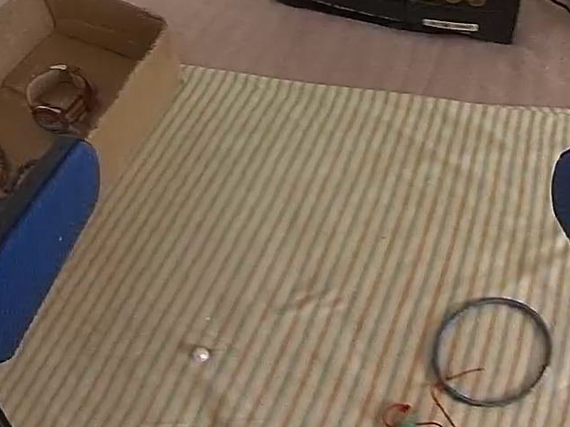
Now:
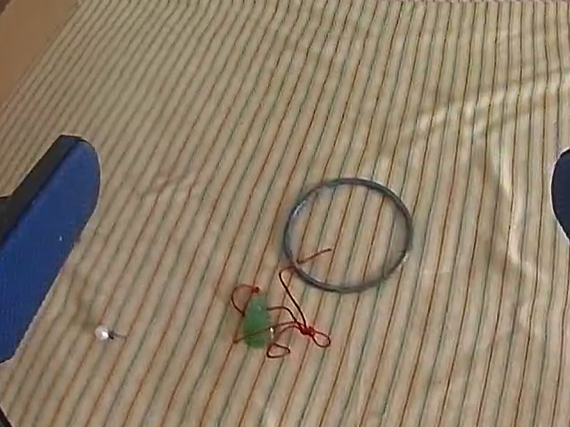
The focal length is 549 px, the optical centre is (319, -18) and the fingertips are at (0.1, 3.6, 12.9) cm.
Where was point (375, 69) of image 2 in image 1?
[512, 185]
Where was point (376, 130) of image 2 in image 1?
[516, 248]
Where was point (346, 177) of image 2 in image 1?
[491, 296]
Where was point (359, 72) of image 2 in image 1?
[497, 187]
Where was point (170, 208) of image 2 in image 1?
[312, 325]
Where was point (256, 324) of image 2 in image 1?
out of view
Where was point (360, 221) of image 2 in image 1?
[504, 340]
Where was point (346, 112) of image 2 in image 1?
[488, 229]
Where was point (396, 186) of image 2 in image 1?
[537, 305]
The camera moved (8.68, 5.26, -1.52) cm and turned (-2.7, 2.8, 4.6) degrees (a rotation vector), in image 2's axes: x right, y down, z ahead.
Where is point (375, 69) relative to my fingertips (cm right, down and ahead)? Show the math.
In image 1: (512, 185)
Lens distortion: too large to triangulate
Depth by eye ≈ 36.6 cm
Right of the camera = (x - centre x) · depth / focal length = (375 - 319) · 36.6 / 549 = 3.7 cm
Down from the camera = (y - centre y) · depth / focal length = (69 - (-18)) · 36.6 / 549 = 5.8 cm
From the fingertips = (right, down, depth) - fingertips = (3.7, 5.8, 36.6) - (0.1, 3.6, 12.9) = (3.6, 2.2, 23.7) cm
Between the fingers? no
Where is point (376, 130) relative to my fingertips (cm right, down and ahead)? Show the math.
In image 1: (516, 248)
Lens distortion: too large to triangulate
Depth by eye ≈ 33.0 cm
Right of the camera ≈ 3.5 cm
Down from the camera ≈ 9.2 cm
From the fingertips = (right, down, depth) - fingertips = (3.5, 9.2, 33.0) - (0.1, 3.6, 12.9) = (3.4, 5.6, 20.1) cm
Between the fingers? no
